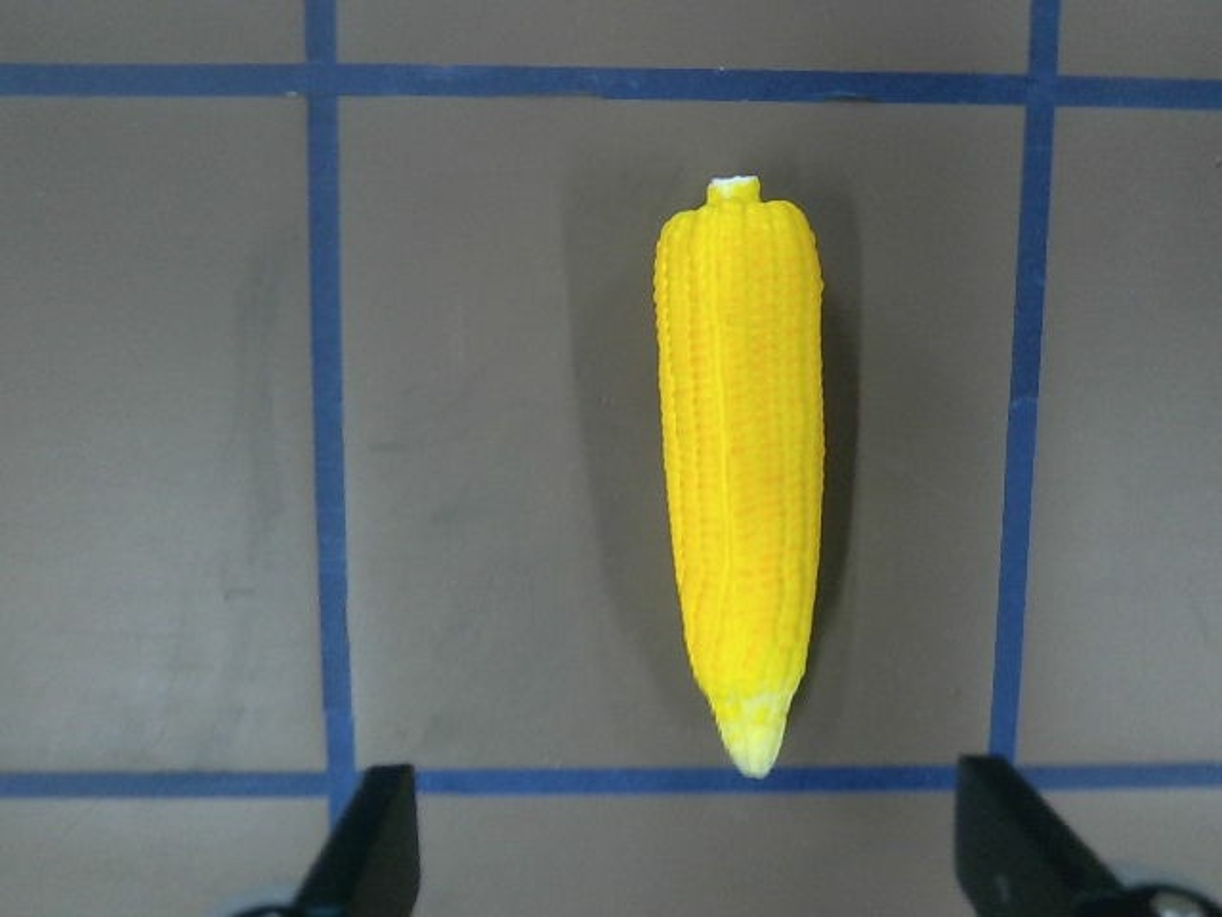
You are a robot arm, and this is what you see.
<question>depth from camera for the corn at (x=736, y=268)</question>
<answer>~25.0 cm</answer>
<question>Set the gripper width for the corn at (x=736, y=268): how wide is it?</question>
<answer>~4.6 cm</answer>
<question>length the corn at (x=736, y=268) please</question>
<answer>~18.8 cm</answer>
